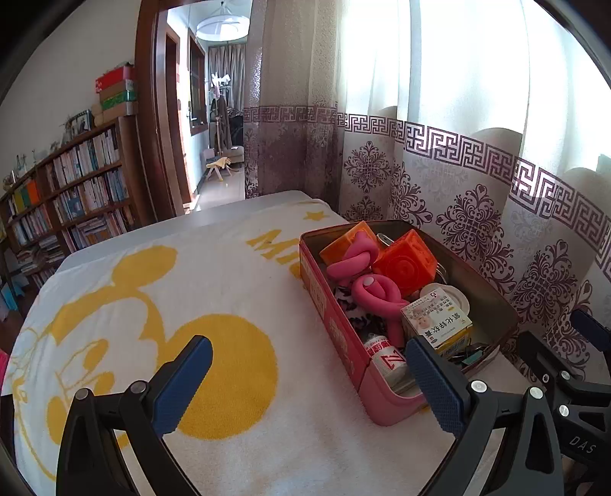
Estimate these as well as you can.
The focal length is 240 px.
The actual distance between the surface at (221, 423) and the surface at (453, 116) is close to forty-five centimetres.
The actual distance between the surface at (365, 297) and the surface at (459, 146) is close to twenty-seven centimetres.
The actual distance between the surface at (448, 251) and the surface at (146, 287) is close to forty-five centimetres.
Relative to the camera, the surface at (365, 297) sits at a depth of twenty-one centimetres.
